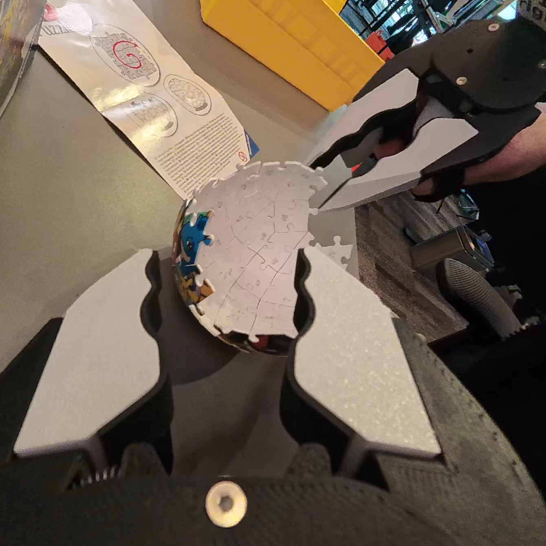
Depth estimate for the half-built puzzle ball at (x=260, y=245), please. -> The camera depth at the half-built puzzle ball at (x=260, y=245) is 23.6 centimeters.
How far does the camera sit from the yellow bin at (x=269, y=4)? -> The range from the camera to the yellow bin at (x=269, y=4) is 39.4 centimeters.
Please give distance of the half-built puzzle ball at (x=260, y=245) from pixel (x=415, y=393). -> From the half-built puzzle ball at (x=260, y=245) to pixel (x=415, y=393) it is 17.2 centimeters.
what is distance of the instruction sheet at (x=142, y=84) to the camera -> The distance from the camera to the instruction sheet at (x=142, y=84) is 27.8 centimeters.
